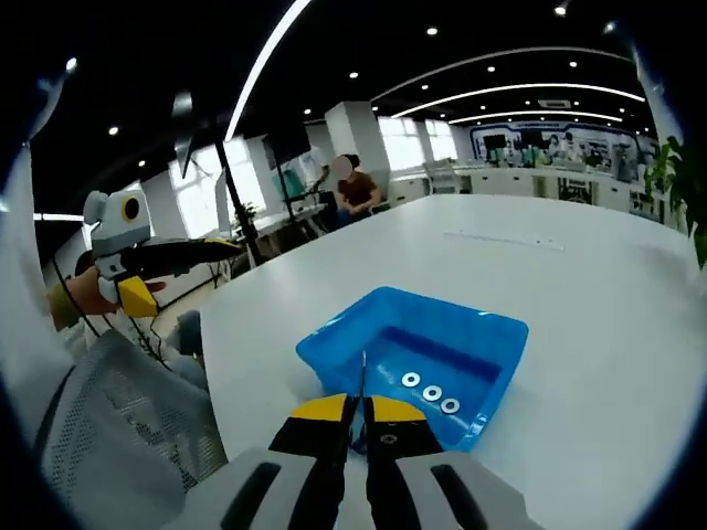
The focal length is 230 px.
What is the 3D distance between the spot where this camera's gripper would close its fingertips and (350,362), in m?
0.111

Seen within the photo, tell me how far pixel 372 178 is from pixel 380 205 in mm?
329

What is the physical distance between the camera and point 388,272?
0.420 meters

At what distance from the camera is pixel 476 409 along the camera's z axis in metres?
0.146

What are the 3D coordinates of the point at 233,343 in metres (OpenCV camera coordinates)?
(-0.199, 0.098, 0.330)

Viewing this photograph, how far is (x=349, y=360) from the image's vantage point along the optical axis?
23.6 cm

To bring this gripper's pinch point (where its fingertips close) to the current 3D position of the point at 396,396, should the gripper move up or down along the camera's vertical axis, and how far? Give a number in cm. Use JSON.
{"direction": "down", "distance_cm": 3.7}

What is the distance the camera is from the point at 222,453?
0.167 meters

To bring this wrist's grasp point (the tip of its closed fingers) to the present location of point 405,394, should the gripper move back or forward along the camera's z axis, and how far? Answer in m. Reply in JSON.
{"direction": "forward", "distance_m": 0.057}

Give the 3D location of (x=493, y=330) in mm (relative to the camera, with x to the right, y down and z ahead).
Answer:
(113, 39, 167)

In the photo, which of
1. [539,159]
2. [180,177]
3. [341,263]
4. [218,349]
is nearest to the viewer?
[218,349]

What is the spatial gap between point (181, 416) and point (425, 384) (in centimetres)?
26.3

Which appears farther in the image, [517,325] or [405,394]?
[405,394]

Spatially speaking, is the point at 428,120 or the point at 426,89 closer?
the point at 426,89

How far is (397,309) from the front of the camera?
0.821 ft

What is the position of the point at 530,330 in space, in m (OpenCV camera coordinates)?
(0.189, 0.052, 0.198)

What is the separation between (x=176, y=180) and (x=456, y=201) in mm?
4509

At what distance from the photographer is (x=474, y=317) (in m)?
0.180

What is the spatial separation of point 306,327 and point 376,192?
80.49 inches

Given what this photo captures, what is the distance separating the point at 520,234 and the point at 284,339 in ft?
1.707

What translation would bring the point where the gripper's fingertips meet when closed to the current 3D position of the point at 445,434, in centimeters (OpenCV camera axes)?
(6.1, 5.0, 1.1)

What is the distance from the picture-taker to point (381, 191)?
220.0cm

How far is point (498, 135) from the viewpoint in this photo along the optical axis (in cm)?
356.1

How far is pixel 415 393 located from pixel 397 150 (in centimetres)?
590.9

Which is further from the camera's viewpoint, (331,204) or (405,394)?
(331,204)

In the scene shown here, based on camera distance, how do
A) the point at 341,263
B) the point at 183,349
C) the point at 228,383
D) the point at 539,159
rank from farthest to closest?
the point at 539,159, the point at 183,349, the point at 341,263, the point at 228,383

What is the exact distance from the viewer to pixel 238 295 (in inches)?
20.69
